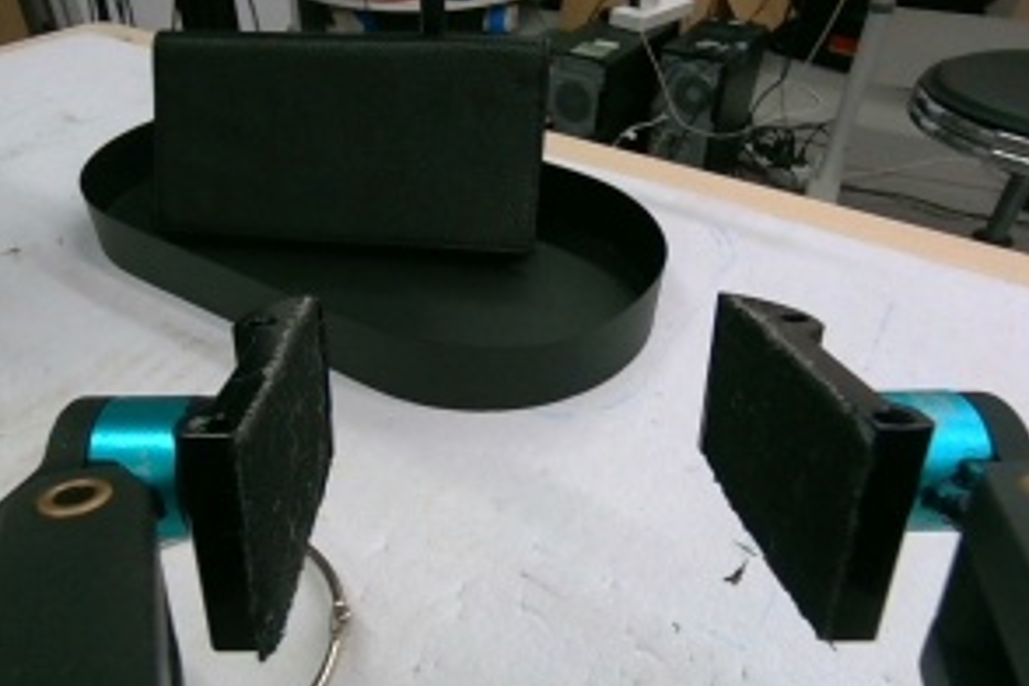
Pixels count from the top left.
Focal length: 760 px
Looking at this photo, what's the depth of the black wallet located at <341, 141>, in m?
The black wallet located at <341, 141> sits 0.349 m from the camera.

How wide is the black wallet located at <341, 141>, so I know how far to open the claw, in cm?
For the black wallet located at <341, 141>, the width is 9.2 cm.

